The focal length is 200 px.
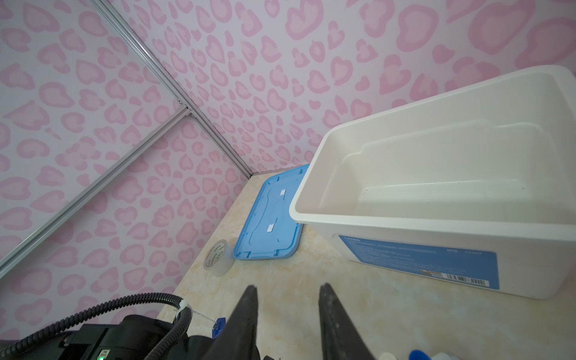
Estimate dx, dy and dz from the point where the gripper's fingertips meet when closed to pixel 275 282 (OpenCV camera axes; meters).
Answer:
(-0.024, 0.180, 0.391)

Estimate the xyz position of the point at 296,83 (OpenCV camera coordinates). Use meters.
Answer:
(0.028, -0.260, 0.575)

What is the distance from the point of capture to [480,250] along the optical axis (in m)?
0.209

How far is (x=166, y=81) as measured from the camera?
2.595ft

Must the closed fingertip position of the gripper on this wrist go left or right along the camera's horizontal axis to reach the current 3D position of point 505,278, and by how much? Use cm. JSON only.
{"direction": "right", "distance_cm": 25.3}

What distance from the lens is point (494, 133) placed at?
308mm

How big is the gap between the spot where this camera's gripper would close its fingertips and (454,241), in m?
0.217

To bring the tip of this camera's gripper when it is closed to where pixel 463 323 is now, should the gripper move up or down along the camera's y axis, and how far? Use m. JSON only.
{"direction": "down", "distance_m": 0.127}

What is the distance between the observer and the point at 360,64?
0.464m

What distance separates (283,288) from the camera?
0.463 metres

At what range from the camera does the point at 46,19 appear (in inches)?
23.30

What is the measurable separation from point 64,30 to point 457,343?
115.2 centimetres

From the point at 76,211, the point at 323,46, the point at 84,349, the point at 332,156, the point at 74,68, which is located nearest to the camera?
the point at 84,349

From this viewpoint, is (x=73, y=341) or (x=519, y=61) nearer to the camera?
(x=73, y=341)

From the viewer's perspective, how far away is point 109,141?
68.1 centimetres

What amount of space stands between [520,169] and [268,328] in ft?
1.698

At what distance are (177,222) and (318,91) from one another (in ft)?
2.328

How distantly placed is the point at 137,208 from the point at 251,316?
0.841m

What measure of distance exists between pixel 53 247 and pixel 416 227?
2.977ft

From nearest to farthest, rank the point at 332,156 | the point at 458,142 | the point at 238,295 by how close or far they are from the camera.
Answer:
the point at 458,142, the point at 332,156, the point at 238,295

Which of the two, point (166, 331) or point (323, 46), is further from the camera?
point (323, 46)

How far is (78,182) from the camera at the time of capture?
0.624 metres

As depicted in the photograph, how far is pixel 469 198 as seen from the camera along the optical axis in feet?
1.176

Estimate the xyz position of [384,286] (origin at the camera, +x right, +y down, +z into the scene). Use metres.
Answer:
(0.170, 0.170, 0.348)

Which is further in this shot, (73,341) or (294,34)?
(294,34)

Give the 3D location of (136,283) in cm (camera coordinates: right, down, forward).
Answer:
(-53.5, 34.4, 71.7)

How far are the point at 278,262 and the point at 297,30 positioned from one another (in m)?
0.537
